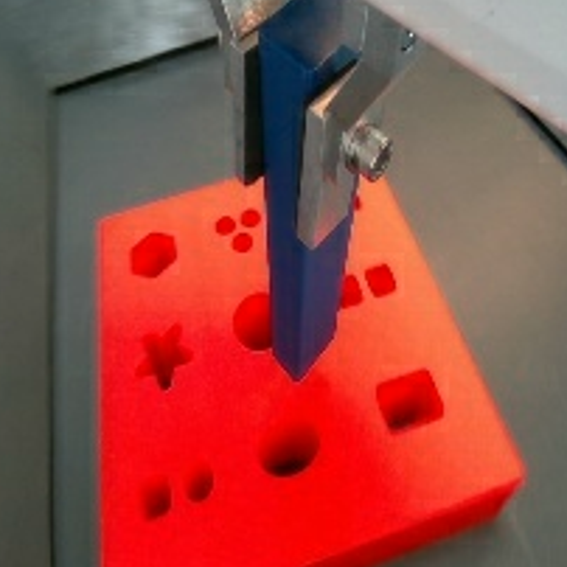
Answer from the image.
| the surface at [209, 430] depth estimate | 26.0 centimetres |
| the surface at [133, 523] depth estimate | 23.5 centimetres |
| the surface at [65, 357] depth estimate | 34.5 centimetres |
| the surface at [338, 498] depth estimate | 24.1 centimetres |
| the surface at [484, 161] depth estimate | 44.2 centimetres |
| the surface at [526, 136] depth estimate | 45.9 centimetres |
